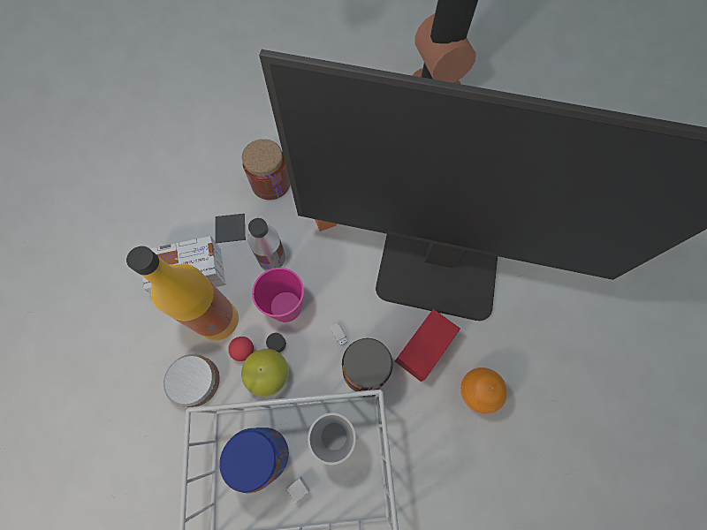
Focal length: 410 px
In this image, the depth of the plug at (338, 334) is roughly 731 millimetres.
The front-to-back separation from pixel (685, 217) back to the jar at (254, 458) is 85 millimetres.
The distance between the lens and pixel (449, 40) is 767 millimetres.
